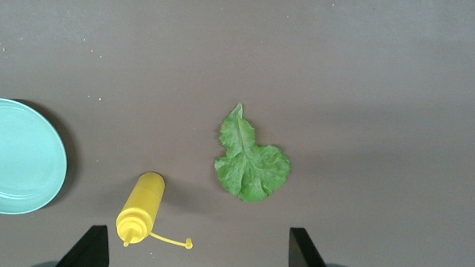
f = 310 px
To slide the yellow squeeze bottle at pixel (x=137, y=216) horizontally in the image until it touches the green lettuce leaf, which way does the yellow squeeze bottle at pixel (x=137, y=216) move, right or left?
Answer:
right
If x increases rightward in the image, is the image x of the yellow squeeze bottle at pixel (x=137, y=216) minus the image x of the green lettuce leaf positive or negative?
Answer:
negative
